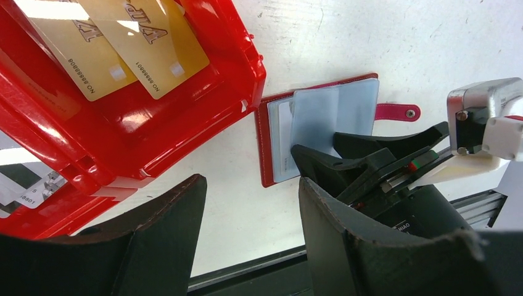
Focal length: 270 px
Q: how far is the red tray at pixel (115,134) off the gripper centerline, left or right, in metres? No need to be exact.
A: left by 0.11
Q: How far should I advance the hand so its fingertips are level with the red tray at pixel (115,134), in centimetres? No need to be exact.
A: 6
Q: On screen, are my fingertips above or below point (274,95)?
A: below
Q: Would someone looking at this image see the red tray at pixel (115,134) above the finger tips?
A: yes
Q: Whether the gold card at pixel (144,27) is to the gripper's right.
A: no
